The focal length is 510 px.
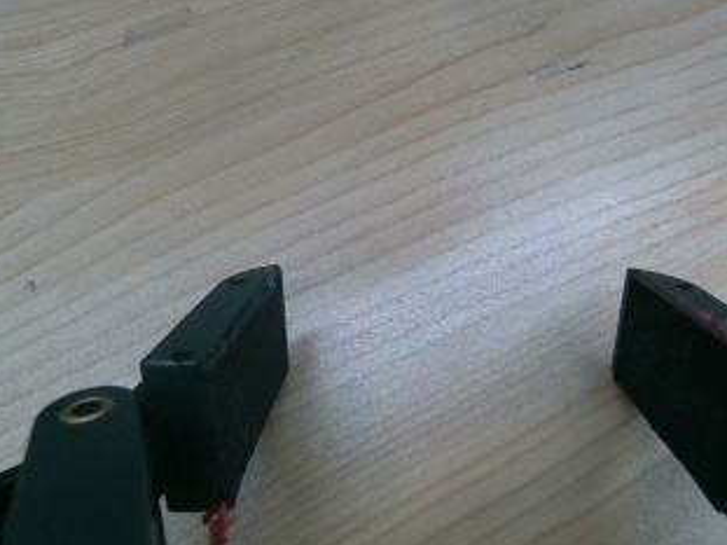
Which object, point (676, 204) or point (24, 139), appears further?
point (24, 139)

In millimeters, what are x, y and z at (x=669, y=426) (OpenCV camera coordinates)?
(48, 24, 75)

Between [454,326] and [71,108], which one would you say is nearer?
[454,326]

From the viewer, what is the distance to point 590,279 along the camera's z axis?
0.114m

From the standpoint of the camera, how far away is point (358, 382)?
4.22 inches

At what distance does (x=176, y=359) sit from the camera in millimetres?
66

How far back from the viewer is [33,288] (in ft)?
0.403

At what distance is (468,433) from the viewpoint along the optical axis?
0.327 feet

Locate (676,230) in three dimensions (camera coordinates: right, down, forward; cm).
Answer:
(7.7, -1.0, 11.8)

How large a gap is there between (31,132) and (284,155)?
7.2 cm

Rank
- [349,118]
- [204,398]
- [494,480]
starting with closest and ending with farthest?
[204,398]
[494,480]
[349,118]

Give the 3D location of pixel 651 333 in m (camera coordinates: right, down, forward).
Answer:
(0.047, 0.010, 0.078)

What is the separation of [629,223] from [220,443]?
0.105 meters

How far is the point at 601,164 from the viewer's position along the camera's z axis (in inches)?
5.10

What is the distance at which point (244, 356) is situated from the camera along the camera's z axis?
75 millimetres

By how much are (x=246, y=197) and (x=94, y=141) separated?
4.8 cm

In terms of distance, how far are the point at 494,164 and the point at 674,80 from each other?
0.065 meters

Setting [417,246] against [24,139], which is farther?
[24,139]

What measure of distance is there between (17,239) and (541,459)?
131 mm

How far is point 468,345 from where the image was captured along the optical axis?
0.356 feet

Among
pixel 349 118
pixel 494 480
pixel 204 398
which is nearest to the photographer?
pixel 204 398

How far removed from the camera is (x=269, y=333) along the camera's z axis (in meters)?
0.086

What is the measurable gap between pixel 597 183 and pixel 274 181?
0.274ft
